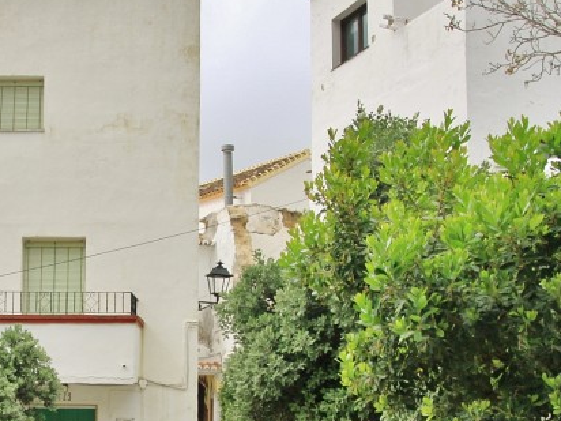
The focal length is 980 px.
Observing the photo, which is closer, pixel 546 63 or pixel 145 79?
pixel 546 63

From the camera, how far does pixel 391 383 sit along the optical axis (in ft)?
18.5

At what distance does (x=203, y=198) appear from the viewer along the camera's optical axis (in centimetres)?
2616

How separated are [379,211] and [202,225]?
54.3 ft

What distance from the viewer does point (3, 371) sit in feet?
37.2

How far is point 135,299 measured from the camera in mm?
14388

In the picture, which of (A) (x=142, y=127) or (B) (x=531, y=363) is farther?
(A) (x=142, y=127)

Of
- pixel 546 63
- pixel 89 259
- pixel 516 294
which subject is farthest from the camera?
pixel 89 259

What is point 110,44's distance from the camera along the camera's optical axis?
15.4 m

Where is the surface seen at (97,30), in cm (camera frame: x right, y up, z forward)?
(-285, 279, 1538)

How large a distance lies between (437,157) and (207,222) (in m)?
16.2

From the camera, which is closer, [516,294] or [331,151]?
[516,294]

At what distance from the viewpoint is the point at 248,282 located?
9.07m

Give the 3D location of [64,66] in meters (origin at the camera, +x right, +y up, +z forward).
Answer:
(-3.34, 2.25, 15.23)

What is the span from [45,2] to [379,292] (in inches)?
440

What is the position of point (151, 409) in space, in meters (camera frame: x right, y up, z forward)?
(-1.88, -2.93, 14.29)

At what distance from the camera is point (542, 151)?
5995 mm

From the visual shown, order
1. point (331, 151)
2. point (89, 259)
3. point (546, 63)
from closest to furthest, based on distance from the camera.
point (331, 151)
point (546, 63)
point (89, 259)

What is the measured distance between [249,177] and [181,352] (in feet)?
33.7

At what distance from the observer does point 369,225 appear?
6.91 meters

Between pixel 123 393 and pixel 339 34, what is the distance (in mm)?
6134

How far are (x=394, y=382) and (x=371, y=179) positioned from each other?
1.89 meters

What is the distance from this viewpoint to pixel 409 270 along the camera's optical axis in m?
5.40
